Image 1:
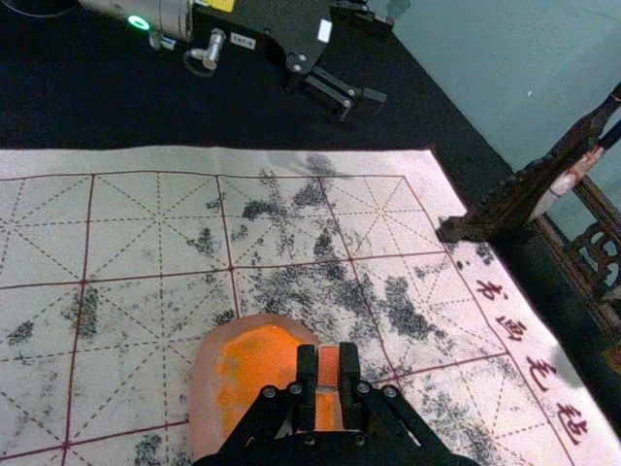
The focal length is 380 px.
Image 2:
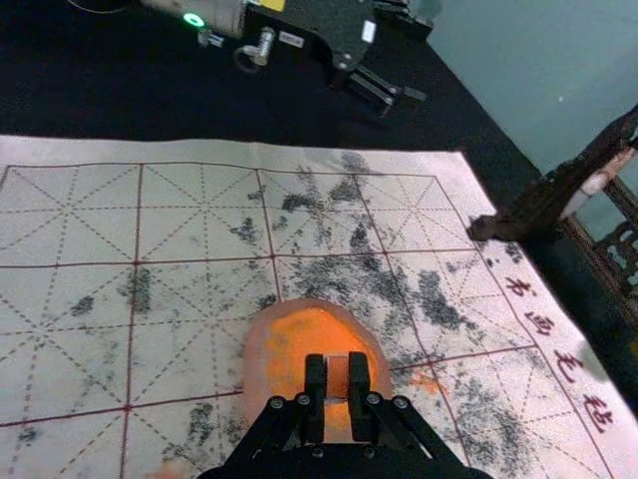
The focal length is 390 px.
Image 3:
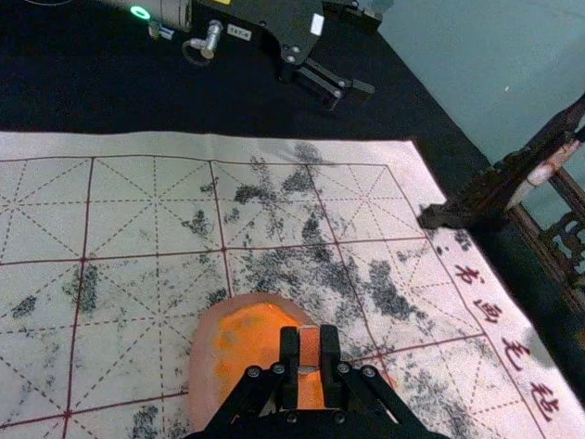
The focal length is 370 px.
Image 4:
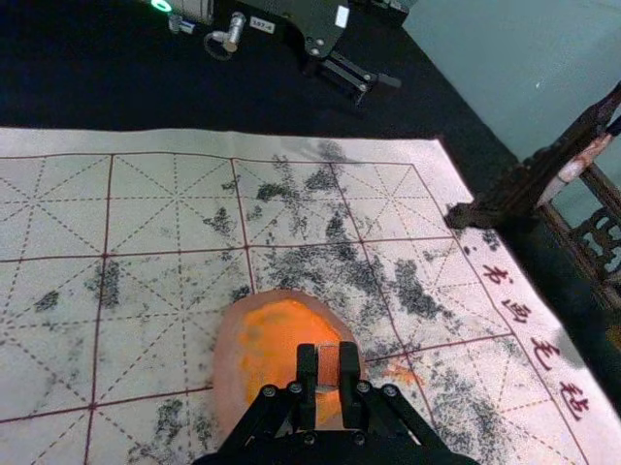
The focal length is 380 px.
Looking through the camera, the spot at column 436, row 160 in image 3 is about 0.436 m away.
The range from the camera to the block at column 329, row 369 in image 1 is 0.161 m.
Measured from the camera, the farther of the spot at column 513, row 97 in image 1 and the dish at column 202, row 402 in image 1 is the spot at column 513, row 97 in image 1.
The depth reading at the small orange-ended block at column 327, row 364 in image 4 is 0.159 m.
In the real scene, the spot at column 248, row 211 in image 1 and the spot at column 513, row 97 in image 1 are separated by 0.354 m, point to point.
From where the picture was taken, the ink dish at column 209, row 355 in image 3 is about 0.222 m away.
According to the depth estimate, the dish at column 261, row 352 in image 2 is 0.244 m from the camera.
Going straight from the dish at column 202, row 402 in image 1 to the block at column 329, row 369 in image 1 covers 0.095 m.
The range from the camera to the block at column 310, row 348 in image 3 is 0.151 m.
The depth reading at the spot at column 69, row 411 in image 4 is 0.203 m.
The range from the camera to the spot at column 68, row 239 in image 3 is 0.259 m.
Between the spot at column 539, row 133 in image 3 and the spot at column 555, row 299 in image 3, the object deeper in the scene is the spot at column 555, row 299 in image 3.
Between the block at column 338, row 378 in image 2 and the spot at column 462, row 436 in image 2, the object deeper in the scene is the spot at column 462, row 436 in image 2.
